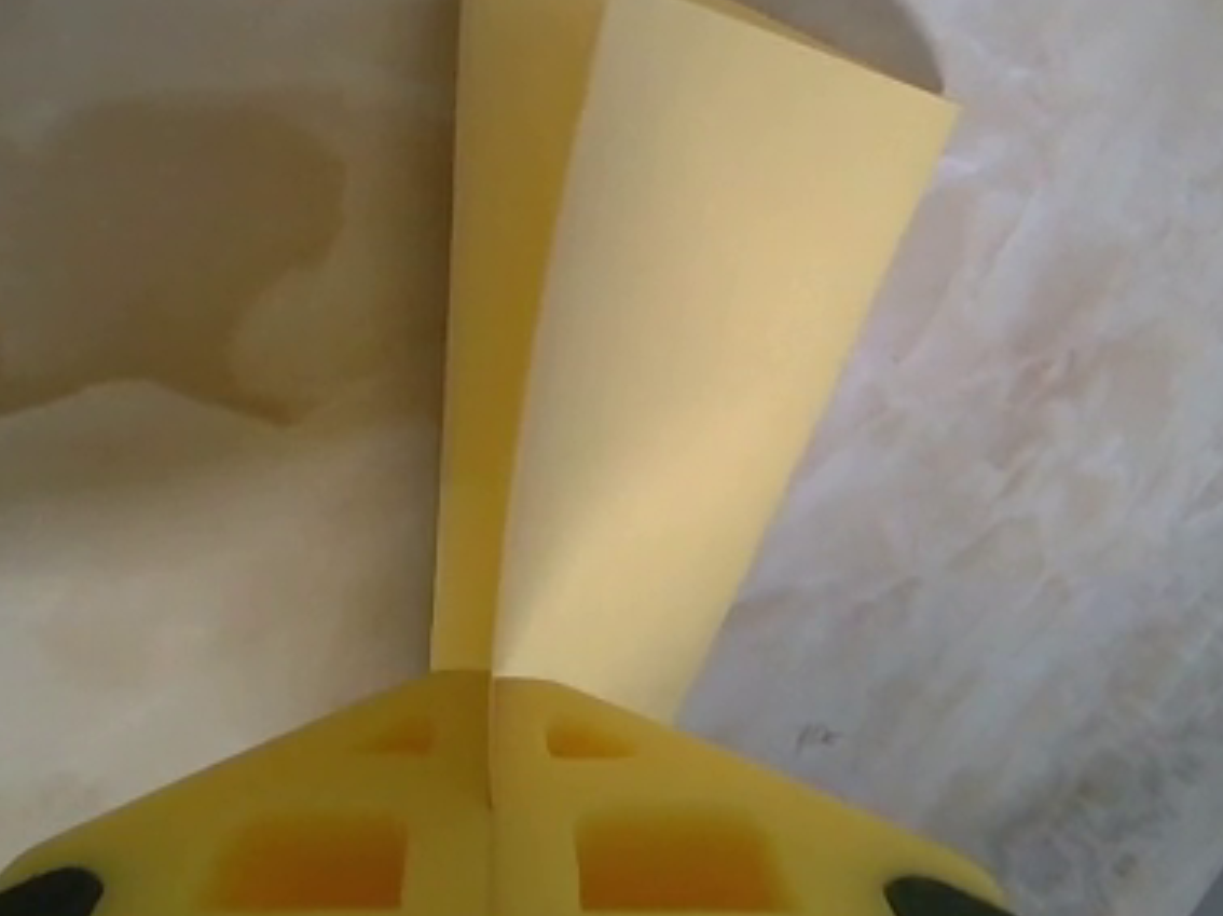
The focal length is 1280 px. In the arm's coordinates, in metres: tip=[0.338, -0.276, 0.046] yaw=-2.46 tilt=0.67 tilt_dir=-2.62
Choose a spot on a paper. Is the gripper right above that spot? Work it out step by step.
Paper: pixel (710, 134)
Spot straight below the gripper: (285, 514)
Gap right in the picture ~ 0.044 m
Gap up in the picture ~ 0.027 m
Picture right, in the arm's axes = (cos(yaw), sin(yaw)) = (cos(-2.46), sin(-2.46)) = (-0.777, -0.630)
Picture up, in the arm's axes = (-sin(yaw), cos(yaw)) = (0.630, -0.777)
Move = gap right * picture right + gap up * picture up = 0.044 * (-0.777, -0.630) + 0.027 * (0.630, -0.777) = (-0.017, -0.049) m
Goal = tip + move = (0.338, -0.276) + (-0.017, -0.049) = (0.321, -0.325) m
Length of the move = sqrt((-0.017)**2 + (-0.049)**2) = 0.052 m
Lined up (within 0.02 m)? 0.052 >= 0.02, so no
